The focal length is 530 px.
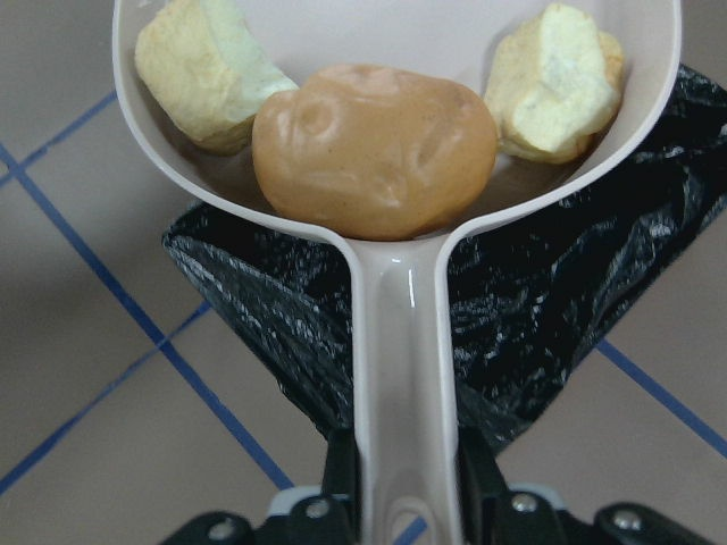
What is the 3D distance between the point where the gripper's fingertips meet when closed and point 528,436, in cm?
24.9

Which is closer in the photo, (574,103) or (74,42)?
(574,103)

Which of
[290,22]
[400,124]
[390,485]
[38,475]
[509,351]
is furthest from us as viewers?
[38,475]

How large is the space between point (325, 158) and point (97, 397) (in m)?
0.337

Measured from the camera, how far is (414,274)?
16.2 centimetres

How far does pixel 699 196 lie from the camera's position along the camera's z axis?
28.6 centimetres

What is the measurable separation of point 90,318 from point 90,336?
15 mm

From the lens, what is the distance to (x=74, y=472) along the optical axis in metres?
0.397

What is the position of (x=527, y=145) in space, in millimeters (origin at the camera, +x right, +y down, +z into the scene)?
(65, -51, 214)

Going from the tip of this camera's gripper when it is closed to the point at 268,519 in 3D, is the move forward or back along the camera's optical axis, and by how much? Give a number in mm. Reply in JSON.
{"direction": "back", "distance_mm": 46}

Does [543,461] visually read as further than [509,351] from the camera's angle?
Yes

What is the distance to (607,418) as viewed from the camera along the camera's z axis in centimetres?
37.7

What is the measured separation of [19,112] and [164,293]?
0.236 meters

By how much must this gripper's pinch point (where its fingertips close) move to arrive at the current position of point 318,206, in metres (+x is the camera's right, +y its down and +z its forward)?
(-0.028, -0.080, 0.017)

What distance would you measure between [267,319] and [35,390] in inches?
10.09

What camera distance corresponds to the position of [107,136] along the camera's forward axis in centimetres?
47.2

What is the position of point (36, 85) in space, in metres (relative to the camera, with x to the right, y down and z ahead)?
(-0.310, -0.176, 0.495)

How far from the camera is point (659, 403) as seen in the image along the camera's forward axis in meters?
0.377

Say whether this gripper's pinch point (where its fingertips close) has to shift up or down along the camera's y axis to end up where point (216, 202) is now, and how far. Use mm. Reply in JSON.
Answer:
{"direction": "up", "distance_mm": 81}

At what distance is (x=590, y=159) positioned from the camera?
0.201 metres

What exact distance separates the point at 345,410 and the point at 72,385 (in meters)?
0.262

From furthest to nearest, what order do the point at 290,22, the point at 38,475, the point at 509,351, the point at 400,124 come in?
1. the point at 38,475
2. the point at 509,351
3. the point at 290,22
4. the point at 400,124

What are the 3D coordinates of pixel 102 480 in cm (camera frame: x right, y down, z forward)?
(-19.7, 15.6, 39.4)

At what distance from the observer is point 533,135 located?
212mm

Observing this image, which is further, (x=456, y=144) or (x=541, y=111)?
(x=541, y=111)

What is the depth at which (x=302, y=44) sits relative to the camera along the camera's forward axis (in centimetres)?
24.9

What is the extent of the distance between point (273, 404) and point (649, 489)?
27.2 centimetres
